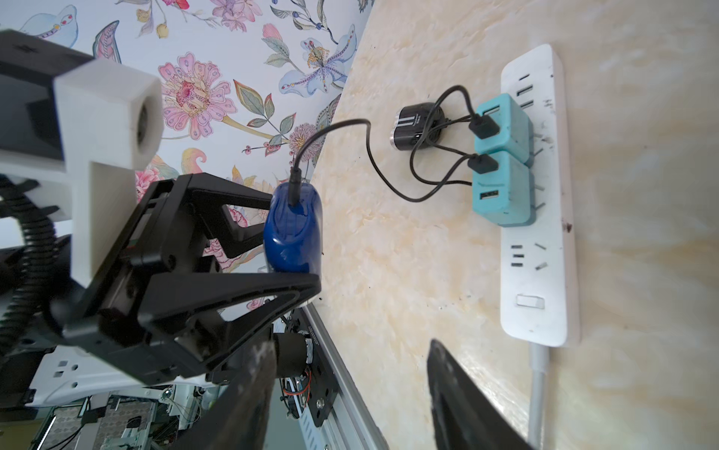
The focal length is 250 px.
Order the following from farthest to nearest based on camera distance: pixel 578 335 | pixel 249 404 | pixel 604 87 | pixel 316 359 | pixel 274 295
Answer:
pixel 316 359
pixel 604 87
pixel 578 335
pixel 274 295
pixel 249 404

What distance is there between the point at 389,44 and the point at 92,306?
534mm

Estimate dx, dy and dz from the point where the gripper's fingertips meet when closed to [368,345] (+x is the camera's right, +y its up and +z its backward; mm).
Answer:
(22, -107, -233)

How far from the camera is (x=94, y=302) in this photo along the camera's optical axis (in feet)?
0.346

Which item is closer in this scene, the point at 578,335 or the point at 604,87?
the point at 578,335

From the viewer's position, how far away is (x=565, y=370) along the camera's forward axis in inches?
6.75

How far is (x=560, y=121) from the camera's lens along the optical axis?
0.650 ft

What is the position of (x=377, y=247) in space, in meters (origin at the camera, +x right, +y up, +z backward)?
(0.038, -0.042, -0.362)

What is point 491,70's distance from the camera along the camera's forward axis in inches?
11.00

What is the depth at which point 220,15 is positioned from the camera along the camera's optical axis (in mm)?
512

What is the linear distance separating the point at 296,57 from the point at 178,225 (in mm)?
578

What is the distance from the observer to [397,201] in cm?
35.3

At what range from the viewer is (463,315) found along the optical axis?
238 millimetres

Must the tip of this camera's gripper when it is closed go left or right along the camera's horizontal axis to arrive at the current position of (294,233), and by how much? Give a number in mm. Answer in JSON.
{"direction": "left", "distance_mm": 30}

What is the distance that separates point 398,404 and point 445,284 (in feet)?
0.435

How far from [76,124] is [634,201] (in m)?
0.288

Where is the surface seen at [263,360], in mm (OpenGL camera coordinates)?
(-30, -46, -86)

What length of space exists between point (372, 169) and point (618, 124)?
28.9 cm

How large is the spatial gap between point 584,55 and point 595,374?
0.226 m

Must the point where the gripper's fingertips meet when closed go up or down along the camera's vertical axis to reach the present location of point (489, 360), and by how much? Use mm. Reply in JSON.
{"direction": "down", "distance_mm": 63}

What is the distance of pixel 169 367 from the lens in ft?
0.418

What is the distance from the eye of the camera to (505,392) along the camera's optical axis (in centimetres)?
19.6

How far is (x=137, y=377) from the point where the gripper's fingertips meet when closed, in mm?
111

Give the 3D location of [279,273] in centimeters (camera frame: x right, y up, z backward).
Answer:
(-3.8, -2.8, -13.3)

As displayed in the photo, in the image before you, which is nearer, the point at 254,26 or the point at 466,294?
the point at 466,294

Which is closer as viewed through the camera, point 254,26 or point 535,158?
point 535,158

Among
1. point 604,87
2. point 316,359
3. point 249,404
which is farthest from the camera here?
point 316,359
